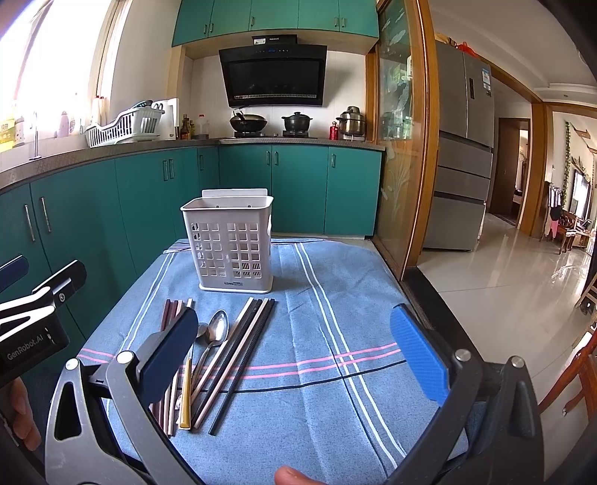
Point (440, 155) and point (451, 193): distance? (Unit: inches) 13.1 inches
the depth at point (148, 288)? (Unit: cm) 38.0 centimeters
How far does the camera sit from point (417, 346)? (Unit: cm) 7.8 centimeters
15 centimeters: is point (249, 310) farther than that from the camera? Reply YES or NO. YES
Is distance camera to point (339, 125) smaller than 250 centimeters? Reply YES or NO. YES
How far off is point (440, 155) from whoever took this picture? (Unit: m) 1.409 meters
